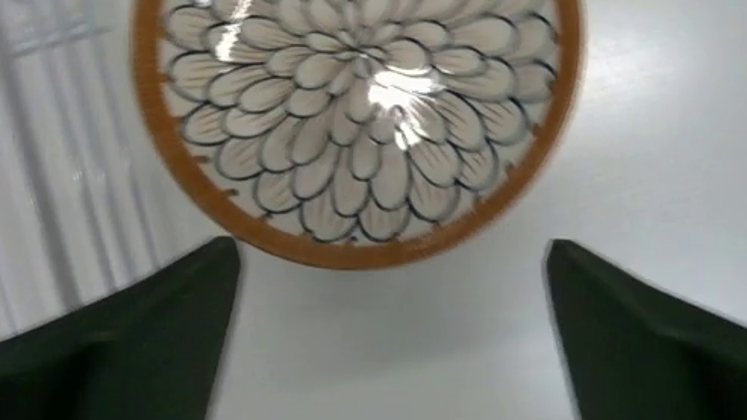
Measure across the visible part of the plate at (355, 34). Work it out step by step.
Real size ≈ 21.0 cm
Edge pixels: (134, 37), (579, 37)
Size in pixels = 579 − 134 = 445 px
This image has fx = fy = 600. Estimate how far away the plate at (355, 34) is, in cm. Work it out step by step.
Distance from the camera = focal length × real size / size in pixels = 600 × 21.0 / 445 = 28.3 cm
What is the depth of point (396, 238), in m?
0.28
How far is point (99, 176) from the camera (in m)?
0.31
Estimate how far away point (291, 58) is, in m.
0.30
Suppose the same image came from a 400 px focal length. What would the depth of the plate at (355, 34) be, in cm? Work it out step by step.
Distance from the camera = focal length × real size / size in pixels = 400 × 21.0 / 445 = 18.9 cm
